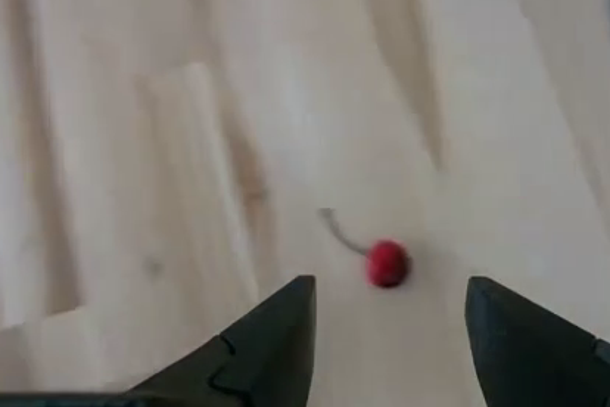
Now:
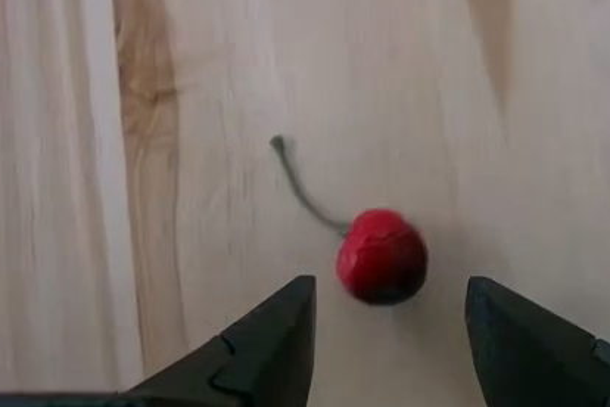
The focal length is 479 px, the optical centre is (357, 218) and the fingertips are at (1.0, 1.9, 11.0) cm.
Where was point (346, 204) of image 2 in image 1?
[366, 238]
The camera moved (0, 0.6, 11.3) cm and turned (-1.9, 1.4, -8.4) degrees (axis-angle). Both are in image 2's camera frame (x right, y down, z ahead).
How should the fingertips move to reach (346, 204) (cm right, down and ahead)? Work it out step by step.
In image 1: (366, 238)
Lens distortion: small
Without the rotation = (366, 238) rotated by (1.9, -1.4, 8.4) degrees = (352, 222)
Shift in y = 222 - 204 = 18 px
Pixels from centre = 222 - 218 = 4 px
Depth = (focal length * move down - pixels from centre * move ahead) / shift = (479 * 0.6 - 4 * 11.3) / 18 = (287.4 - 45.2) / 18 = 242.2 / 18 = 13.5 cm
Right of the camera = (x - centre x) * depth / focal length = (346 - 357) * 13.5 / 479 = -0.3 cm
Down from the camera = (y - centre y) * depth / focal length = (204 - 218) * 13.5 / 479 = -0.4 cm
Offset = (right, down, depth) - fingertips = (-0.3, -0.4, 13.5) - (1.0, 1.9, 11.0) = (-1.3, -2.3, 2.5) cm
If I closed now, would that point be between the fingertips? no
